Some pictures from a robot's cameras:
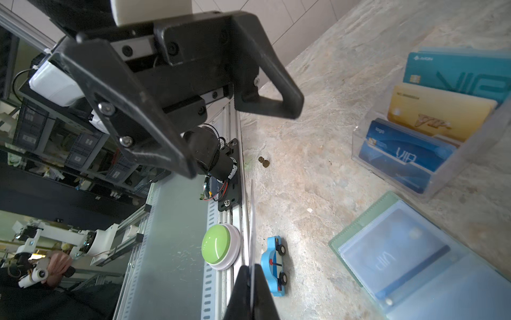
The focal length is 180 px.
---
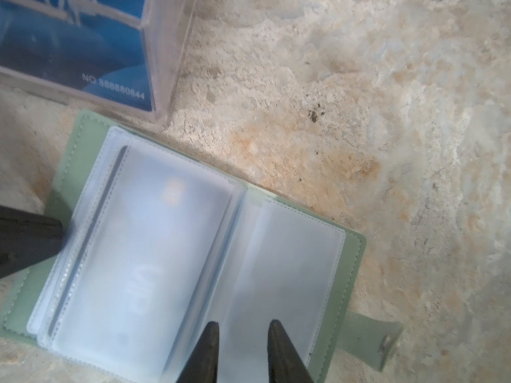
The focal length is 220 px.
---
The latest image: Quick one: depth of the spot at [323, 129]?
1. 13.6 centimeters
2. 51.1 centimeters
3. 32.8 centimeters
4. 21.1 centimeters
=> 1.
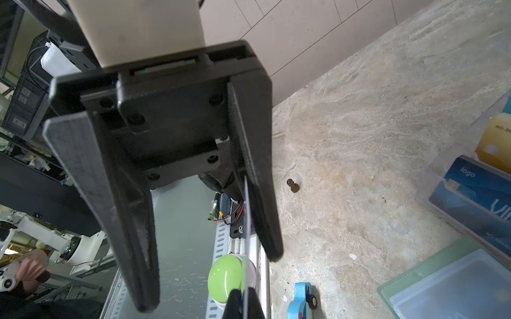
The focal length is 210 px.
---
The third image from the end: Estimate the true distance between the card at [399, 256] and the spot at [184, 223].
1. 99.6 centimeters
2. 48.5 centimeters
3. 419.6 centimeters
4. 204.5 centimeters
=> 2.
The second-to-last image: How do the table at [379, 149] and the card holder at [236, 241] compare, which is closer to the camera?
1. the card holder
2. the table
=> 1.
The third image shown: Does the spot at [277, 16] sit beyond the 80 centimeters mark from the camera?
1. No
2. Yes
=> 1.
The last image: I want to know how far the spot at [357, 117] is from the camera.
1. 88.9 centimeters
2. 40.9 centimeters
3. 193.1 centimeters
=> 2.
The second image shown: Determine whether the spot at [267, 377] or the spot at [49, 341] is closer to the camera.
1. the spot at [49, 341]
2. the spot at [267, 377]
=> 1.
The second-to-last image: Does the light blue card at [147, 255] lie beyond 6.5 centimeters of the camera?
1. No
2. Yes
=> 2.
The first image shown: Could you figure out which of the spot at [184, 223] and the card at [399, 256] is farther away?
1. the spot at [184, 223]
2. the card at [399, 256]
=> 1.
